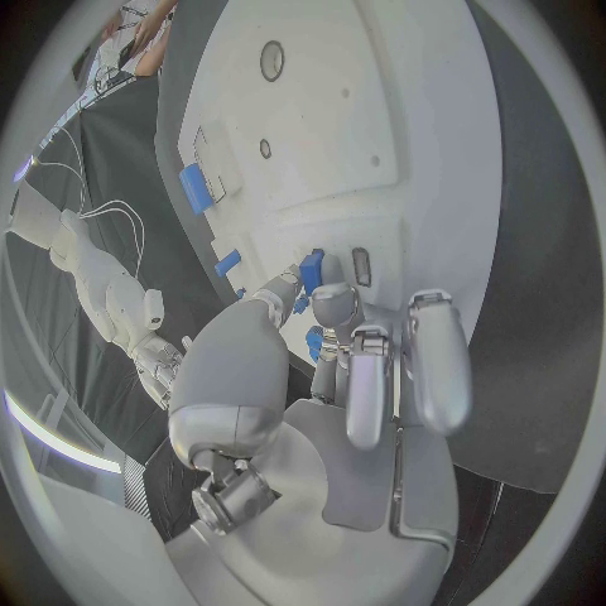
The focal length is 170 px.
Input: quick q: the point at (284,152) farther from cam than the board seen at (417,152)? Answer yes or no.
Output: yes
Input: How far does the camera sit from the point at (403,133) in meters? Tell me briefly.
Output: It's about 0.055 m away.
Input: Could you work out the distance between the board seen at (417,152) and the point at (181,299) in meters? Tell me briefly.
Output: 1.258 m
Input: i need the depth for the point at (181,299)
Give it in meters. Tell me briefly.
Output: It's 0.955 m away.
Input: How far does the camera sit from the point at (216,129) in meters? Tell me briefly.
Output: Approximately 0.123 m.
Input: Judging by depth only, is the point at (292,340) nearer to the viewer than the point at (200,234)? Answer yes or no.
Output: yes
